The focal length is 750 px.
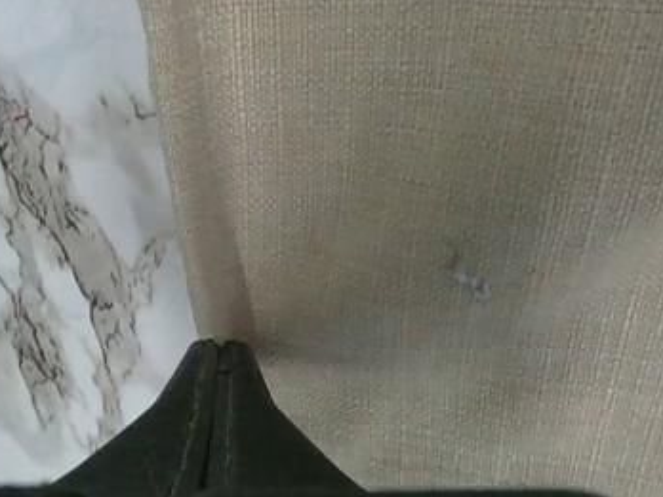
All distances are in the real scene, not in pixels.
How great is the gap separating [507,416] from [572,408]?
12 mm

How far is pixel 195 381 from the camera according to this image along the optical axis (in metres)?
0.117

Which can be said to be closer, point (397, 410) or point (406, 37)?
point (406, 37)

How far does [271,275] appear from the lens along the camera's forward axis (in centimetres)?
14.5

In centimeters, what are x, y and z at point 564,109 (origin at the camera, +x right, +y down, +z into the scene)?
(3.5, -2.1, 11.6)

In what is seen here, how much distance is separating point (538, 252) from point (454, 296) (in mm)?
17

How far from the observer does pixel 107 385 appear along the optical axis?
6.97 inches

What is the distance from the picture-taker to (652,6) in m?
0.106

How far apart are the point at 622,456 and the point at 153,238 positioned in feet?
0.329

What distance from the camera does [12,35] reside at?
131mm

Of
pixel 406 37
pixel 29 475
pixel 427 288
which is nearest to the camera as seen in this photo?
pixel 406 37

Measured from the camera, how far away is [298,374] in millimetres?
156

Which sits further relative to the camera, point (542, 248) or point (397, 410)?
point (397, 410)

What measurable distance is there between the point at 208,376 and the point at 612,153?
72 millimetres

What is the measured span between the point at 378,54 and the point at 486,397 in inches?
2.77

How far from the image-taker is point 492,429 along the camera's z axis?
152mm

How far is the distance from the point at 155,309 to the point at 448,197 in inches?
2.71

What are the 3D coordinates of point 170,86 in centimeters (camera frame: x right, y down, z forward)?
(-2.8, -2.8, 12.9)

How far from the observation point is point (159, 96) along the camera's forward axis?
0.427 ft

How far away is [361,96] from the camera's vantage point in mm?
122

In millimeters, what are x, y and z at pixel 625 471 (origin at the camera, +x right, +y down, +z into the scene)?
(56, 43, 149)

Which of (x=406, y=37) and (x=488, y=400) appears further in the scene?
(x=488, y=400)

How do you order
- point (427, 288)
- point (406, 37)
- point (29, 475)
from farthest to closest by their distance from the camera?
point (29, 475) → point (427, 288) → point (406, 37)
